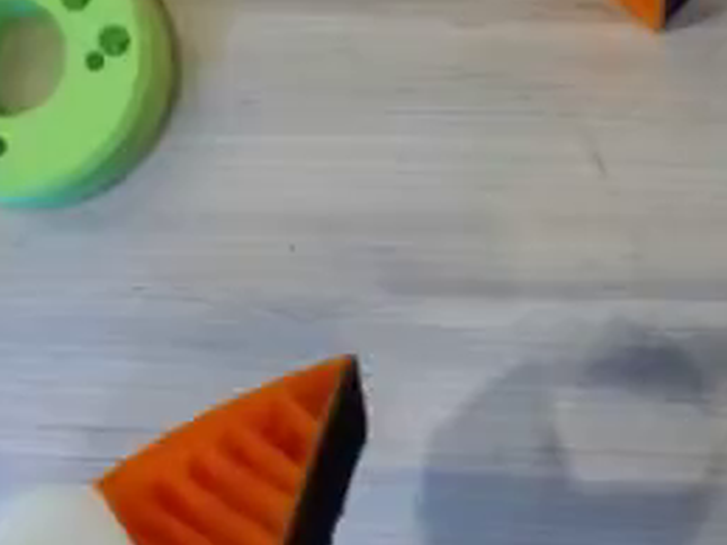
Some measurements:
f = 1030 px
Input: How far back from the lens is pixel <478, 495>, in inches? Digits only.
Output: 12.7
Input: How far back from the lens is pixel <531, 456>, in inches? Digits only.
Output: 12.6
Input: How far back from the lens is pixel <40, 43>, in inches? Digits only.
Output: 14.4
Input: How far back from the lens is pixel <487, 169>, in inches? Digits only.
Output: 13.1
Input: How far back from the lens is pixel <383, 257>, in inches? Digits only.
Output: 13.3
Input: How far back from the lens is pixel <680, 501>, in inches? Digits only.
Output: 12.1
